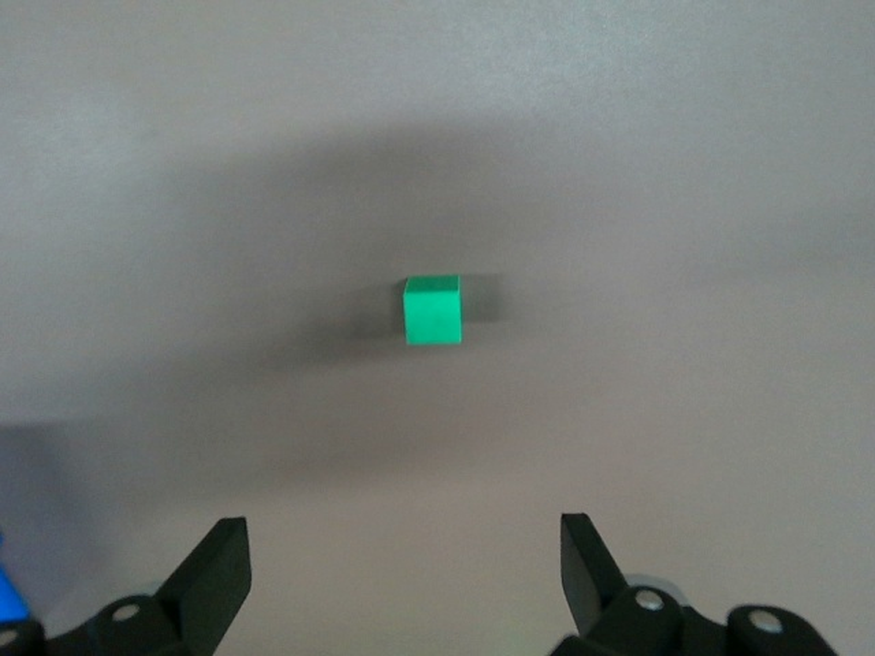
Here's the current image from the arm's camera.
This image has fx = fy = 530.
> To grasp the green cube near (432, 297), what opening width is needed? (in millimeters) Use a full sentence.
The physical width of the green cube near (432, 297) comes out to 37 mm.
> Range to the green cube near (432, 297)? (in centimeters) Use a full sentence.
The distance between the lens and the green cube near (432, 297) is 34.1 cm.
